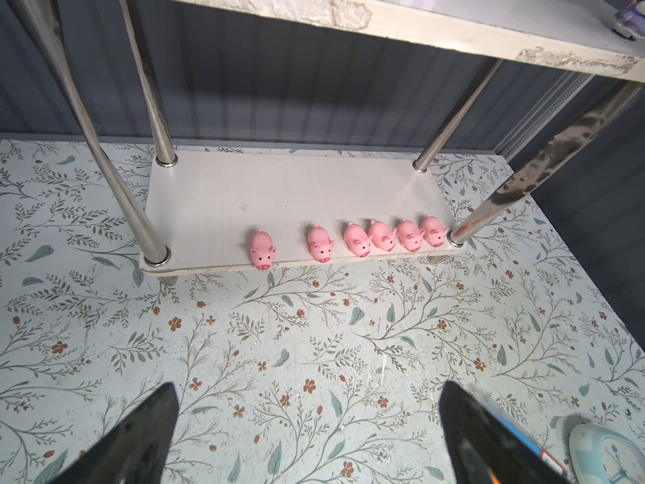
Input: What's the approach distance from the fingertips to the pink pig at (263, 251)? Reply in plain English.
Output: Moving straight along its axis, the tool tip reaches the level of the pink pig at (263, 251) after 246 mm.
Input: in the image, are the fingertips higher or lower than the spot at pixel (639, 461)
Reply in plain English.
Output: The fingertips are higher in the image.
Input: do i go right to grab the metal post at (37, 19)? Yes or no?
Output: No.
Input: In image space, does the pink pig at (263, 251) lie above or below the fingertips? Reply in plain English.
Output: In the shot, the pink pig at (263, 251) is above the fingertips.
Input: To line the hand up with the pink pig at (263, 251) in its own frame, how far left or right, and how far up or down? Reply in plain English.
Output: The sideways and vertical offset from the gripper's axis to the pink pig at (263, 251) is 53 mm left and 78 mm down.
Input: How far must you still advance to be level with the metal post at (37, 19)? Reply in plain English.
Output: For the fingertips to be even with the metal post at (37, 19), the arm must advance 102 mm.
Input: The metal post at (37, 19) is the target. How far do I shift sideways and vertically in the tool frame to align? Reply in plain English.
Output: In the tool frame, pointing the fingers straight at the metal post at (37, 19) calls for a shift of 128 mm left and 119 mm up.
